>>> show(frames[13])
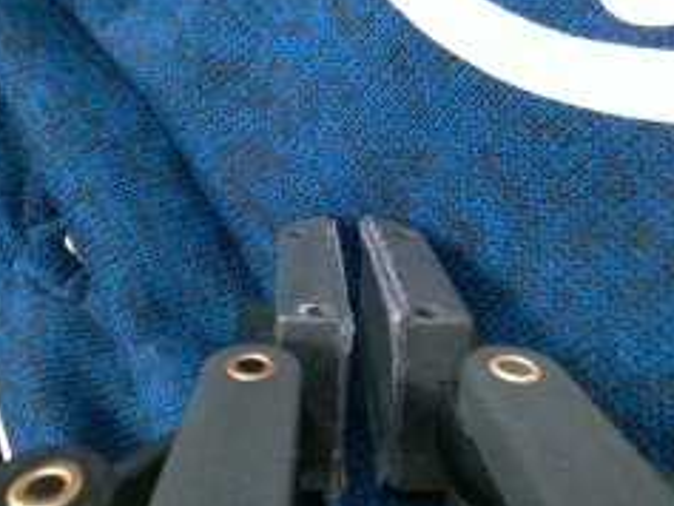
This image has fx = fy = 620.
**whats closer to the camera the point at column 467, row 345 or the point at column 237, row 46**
point at column 467, row 345

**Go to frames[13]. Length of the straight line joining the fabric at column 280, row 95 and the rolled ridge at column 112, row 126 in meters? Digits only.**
0.039

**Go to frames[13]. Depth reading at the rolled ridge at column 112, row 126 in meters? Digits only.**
0.118

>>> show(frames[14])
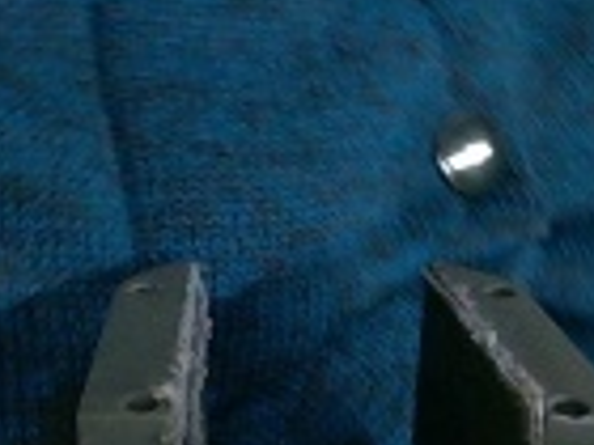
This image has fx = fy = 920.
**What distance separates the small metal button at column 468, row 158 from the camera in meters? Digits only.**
0.153

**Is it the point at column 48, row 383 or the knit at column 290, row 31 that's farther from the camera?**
knit at column 290, row 31

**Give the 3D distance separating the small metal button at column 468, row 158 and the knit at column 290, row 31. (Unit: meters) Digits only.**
0.039

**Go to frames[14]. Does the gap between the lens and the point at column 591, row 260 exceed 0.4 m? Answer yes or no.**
No.

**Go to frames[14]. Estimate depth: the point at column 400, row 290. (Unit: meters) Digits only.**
0.132

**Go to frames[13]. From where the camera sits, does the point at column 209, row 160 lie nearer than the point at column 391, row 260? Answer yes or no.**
No.

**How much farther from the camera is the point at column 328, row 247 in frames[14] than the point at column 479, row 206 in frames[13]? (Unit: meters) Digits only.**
0.034

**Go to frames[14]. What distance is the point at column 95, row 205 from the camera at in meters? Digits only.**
0.096

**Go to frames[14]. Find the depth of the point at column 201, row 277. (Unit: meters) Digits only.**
0.103

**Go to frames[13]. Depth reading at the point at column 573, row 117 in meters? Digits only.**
0.088

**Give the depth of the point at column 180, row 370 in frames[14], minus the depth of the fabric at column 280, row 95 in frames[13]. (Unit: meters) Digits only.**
-0.021

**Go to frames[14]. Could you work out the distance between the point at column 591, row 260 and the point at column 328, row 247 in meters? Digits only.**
0.073

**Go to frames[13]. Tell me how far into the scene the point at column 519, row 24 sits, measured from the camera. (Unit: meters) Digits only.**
0.094

